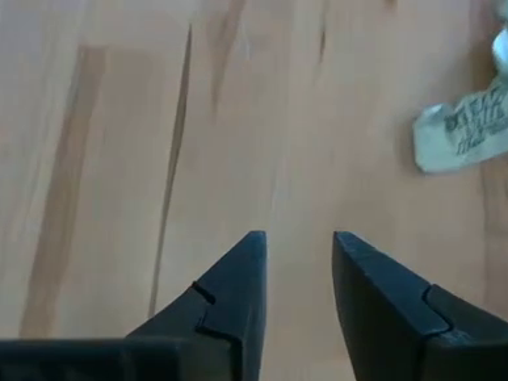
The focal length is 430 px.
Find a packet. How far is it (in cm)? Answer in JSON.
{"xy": [467, 132], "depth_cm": 16.3}
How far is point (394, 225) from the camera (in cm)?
16.0
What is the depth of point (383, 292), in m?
0.075
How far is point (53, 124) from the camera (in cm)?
16.6
